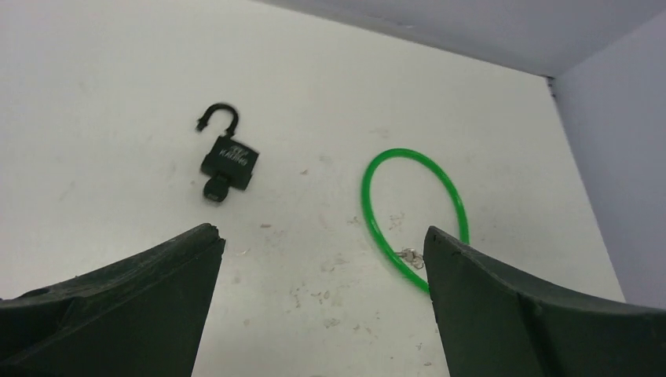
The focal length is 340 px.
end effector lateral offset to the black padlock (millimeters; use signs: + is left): 115
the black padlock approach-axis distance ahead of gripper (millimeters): 188
